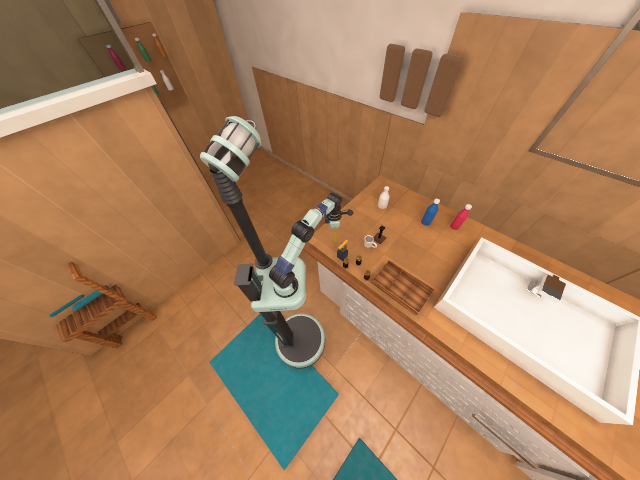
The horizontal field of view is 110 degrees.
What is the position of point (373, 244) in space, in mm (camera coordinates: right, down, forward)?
(365, 31, 1534)

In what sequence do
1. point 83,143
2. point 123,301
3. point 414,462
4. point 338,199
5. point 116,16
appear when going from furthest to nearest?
point 116,16
point 123,301
point 414,462
point 83,143
point 338,199

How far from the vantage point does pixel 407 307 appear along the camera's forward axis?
49.18 inches

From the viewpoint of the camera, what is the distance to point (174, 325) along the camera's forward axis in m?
2.21

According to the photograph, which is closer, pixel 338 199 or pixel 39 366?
pixel 338 199

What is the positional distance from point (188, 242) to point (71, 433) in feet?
5.53

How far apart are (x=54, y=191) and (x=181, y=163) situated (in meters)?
0.72

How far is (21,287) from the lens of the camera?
4.772ft

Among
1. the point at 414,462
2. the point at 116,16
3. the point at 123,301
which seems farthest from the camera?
the point at 116,16

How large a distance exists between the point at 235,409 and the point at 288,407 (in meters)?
0.43

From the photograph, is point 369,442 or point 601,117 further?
point 369,442

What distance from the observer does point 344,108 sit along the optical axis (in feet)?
7.33

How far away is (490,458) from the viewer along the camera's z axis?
157.0 cm

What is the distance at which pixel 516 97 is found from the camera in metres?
1.34

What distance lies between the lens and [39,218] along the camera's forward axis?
1346 mm

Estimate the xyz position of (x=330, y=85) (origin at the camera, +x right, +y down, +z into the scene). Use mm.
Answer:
(103, -1516, 2204)

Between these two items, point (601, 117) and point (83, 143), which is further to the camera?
point (83, 143)

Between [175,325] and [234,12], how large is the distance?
3377 mm

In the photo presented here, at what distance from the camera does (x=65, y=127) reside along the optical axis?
4.039 feet

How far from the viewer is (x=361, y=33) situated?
5.676ft

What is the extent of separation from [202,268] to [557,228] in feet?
10.50

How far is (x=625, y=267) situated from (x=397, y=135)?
182.7 cm

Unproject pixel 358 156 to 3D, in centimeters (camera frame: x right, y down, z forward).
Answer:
(42.8, -92.9, 250.0)
